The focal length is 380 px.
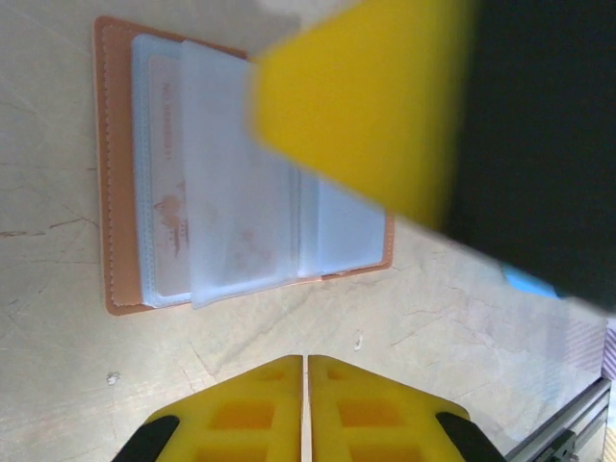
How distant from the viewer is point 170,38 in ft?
0.47

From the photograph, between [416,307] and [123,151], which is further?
[416,307]

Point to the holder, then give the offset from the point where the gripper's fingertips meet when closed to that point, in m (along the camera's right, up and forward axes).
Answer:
(165, 192), offset (-0.051, 0.050, 0.045)

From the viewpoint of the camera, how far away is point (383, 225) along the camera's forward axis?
0.22 meters

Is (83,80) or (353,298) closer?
(83,80)

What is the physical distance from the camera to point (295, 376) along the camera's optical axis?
77 millimetres

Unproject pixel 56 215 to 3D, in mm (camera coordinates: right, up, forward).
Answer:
(-83, 6, 126)

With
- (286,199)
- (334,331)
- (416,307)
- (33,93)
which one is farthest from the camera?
(416,307)

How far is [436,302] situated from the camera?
27.8 centimetres

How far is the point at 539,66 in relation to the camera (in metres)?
0.05

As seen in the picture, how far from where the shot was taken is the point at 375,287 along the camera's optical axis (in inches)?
9.18

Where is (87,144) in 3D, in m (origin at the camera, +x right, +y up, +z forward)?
(-0.074, 0.030, 0.129)

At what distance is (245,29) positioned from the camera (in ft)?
0.53

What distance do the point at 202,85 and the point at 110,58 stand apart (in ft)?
0.11

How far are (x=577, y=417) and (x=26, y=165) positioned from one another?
71.0cm

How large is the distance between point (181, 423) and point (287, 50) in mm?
63

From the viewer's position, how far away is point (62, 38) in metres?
0.12

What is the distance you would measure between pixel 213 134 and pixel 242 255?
5.0 centimetres
